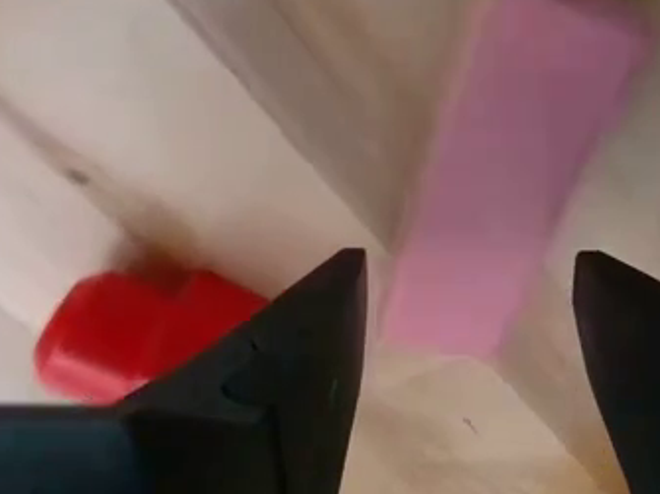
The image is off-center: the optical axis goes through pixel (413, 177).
Express the location of the long pink bar relative to the camera as a 3D vector in mm, with the axes being x right, y down, z forward.

[17, -3, 112]

